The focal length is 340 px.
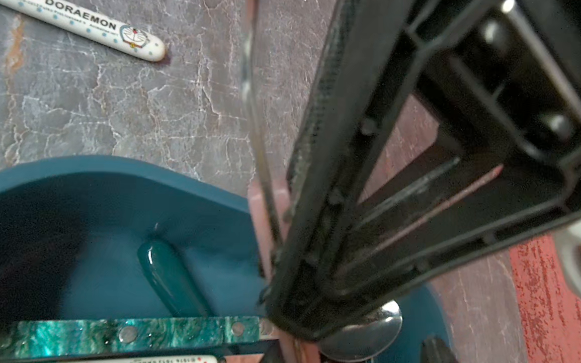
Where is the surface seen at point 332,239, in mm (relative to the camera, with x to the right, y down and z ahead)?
(9, 11, 68)

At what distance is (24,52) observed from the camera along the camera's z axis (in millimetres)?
187

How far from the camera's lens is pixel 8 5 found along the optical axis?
184mm

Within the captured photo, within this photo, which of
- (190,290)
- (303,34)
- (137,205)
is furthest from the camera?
(303,34)

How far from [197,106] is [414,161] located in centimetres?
16.8

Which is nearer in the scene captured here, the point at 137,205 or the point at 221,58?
the point at 137,205

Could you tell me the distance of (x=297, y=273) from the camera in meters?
0.07

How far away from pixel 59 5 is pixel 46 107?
0.159 ft

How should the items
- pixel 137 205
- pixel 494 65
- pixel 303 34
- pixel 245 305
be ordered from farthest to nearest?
1. pixel 303 34
2. pixel 245 305
3. pixel 137 205
4. pixel 494 65

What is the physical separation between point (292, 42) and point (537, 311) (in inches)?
16.87

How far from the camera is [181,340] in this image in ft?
0.54

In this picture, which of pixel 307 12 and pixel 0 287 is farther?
pixel 307 12

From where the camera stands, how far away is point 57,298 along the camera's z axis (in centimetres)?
16.6

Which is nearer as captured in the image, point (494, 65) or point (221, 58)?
point (494, 65)

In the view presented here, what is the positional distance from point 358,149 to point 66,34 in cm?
20.0

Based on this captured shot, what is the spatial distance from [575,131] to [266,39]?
0.840 feet

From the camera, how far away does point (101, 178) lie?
5.17 inches

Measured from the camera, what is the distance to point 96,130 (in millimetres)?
195

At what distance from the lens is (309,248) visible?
0.07 m

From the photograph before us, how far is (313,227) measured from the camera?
6.6 cm

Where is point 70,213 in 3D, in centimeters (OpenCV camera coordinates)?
(-8.4, 1.1, 15.4)

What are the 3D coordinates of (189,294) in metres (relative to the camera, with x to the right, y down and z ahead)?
(-0.047, 0.051, 0.182)

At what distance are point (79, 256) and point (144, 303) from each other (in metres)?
0.03
